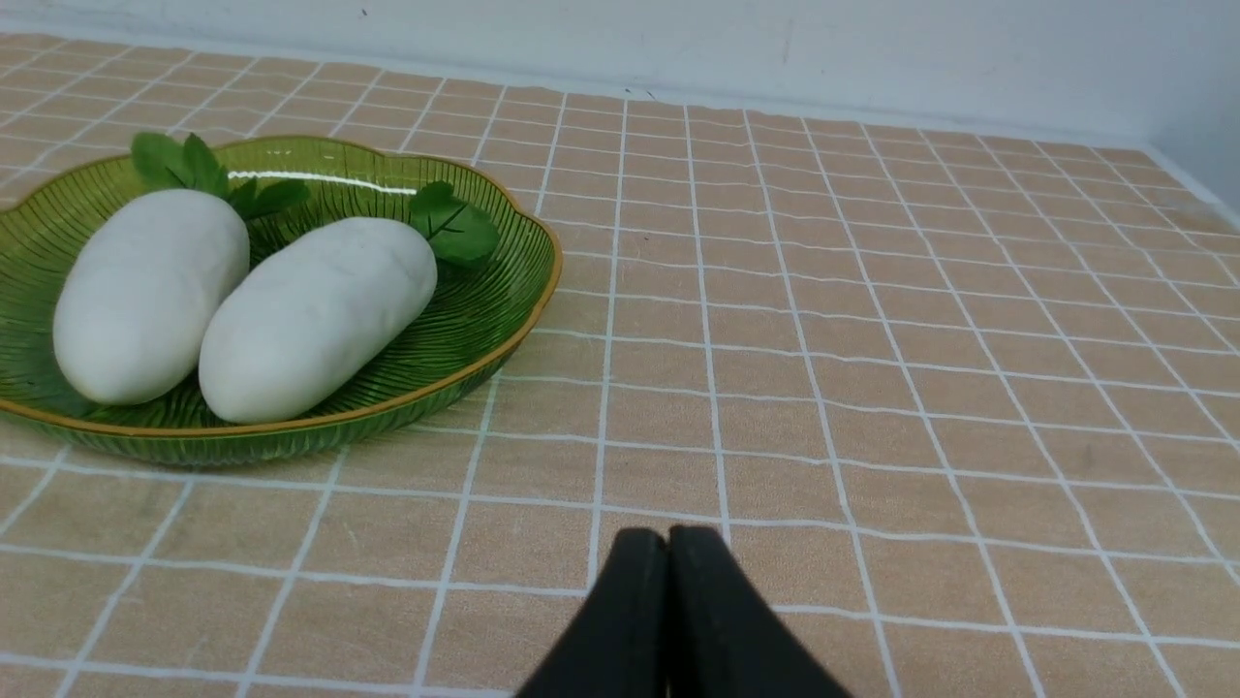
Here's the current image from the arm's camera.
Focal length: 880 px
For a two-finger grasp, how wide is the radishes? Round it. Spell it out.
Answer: six centimetres
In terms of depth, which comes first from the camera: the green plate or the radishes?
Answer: the radishes
